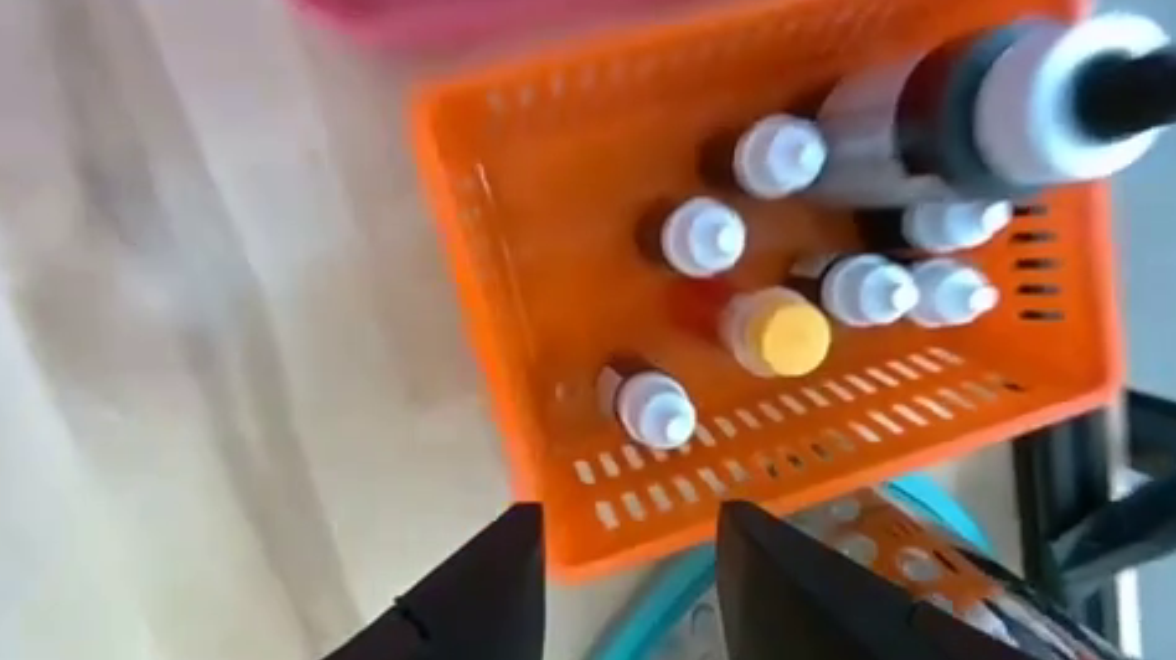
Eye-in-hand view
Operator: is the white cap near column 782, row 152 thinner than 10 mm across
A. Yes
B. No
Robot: B.
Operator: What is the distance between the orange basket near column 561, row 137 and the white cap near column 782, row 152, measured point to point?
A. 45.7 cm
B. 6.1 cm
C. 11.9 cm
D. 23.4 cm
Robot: B.
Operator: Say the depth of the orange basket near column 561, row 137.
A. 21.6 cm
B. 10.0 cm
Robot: A.
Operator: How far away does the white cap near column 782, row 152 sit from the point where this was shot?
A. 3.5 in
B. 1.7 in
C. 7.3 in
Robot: C.
